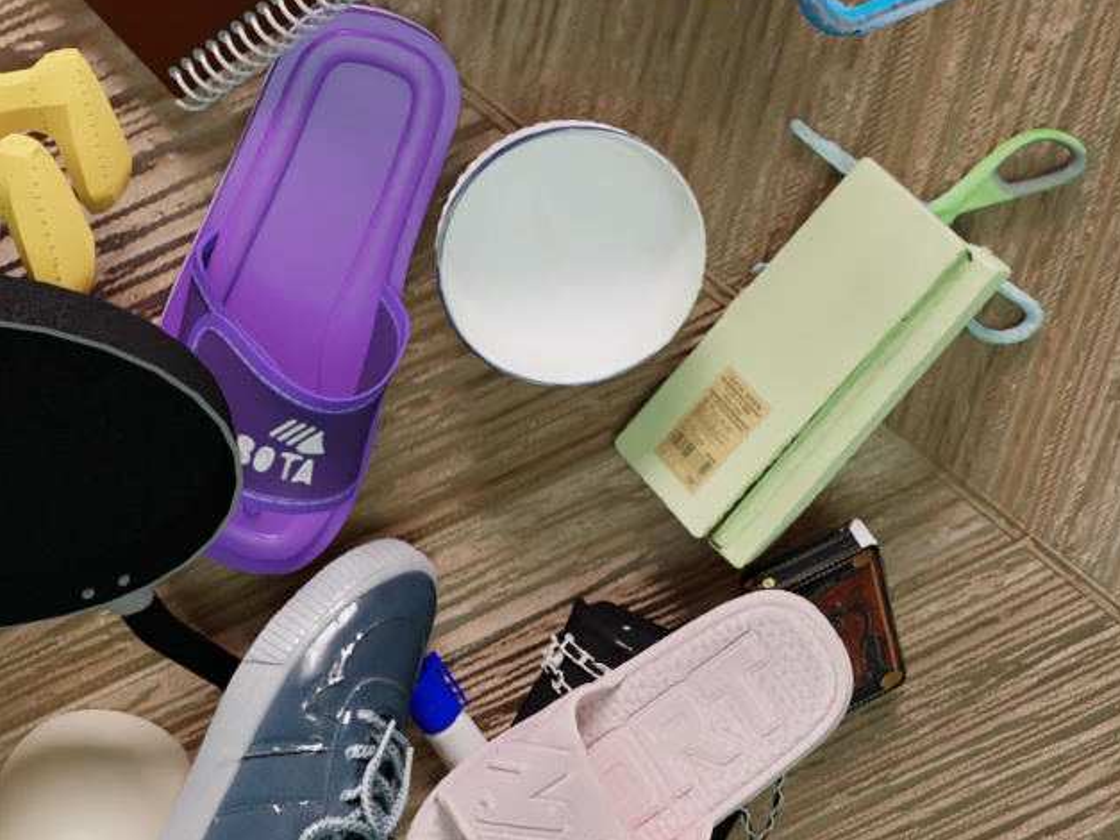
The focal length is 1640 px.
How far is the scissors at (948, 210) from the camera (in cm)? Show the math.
Edges: (797, 139), (1079, 141)
Physical span across the view ≈ 13.5 cm
Span in the image = √((1079 − 797)² + (141 − 139)²) = 282 px
Depth = focal length × physical span ÷ span in the image = 1640 × 13.5 ÷ 282 = 78.5 cm
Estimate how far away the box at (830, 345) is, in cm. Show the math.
Edges: (934, 213), (673, 516)
Physical span across the view ≈ 19.0 cm
Span in the image = √((934 − 673)² + (516 − 213)²) = 400 px
Depth = focal length × physical span ÷ span in the image = 1640 × 19.0 ÷ 400 = 77.9 cm
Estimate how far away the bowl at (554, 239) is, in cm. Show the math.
Edges: (435, 254), (707, 254)
Physical span across the view ≈ 12.0 cm
Span in the image = 707 − 435 = 272 px
Depth = focal length × physical span ÷ span in the image = 1640 × 12.0 ÷ 272 = 72.4 cm
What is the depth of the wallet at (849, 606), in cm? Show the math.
Edges: (799, 544), (879, 696)
Physical span across the view ≈ 8.6 cm
Span in the image = √((879 − 799)² + (696 − 544)²) = 172 px
Depth = focal length × physical span ÷ span in the image = 1640 × 8.6 ÷ 172 = 82.0 cm
